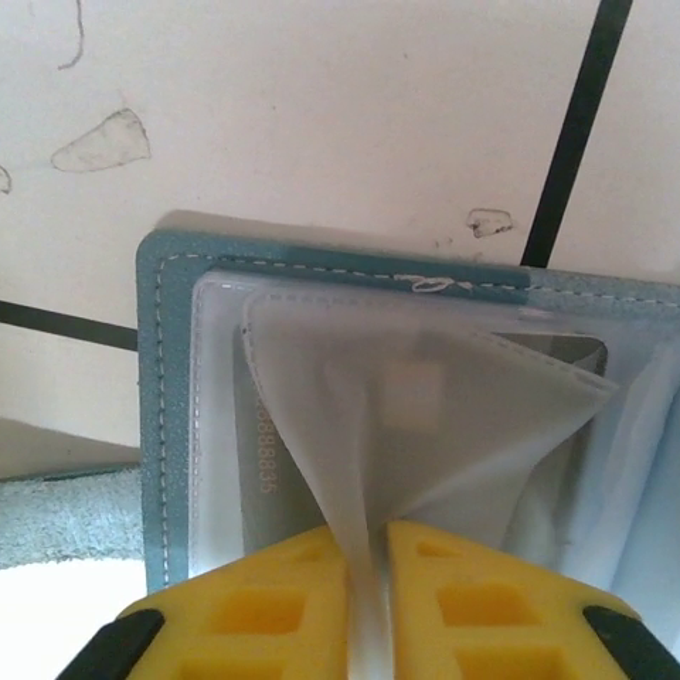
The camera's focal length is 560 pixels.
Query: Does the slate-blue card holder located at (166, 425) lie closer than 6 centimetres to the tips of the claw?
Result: yes
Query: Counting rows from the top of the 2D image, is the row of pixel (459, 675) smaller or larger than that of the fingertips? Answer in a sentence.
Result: The row number is larger for pixel (459, 675).
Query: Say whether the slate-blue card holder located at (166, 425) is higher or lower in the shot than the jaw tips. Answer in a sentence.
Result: In the shot, the slate-blue card holder located at (166, 425) appears higher than the jaw tips.
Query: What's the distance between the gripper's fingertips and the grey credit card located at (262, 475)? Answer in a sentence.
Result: Measured at the fingertips, my distance to the grey credit card located at (262, 475) is 2.2 centimetres.
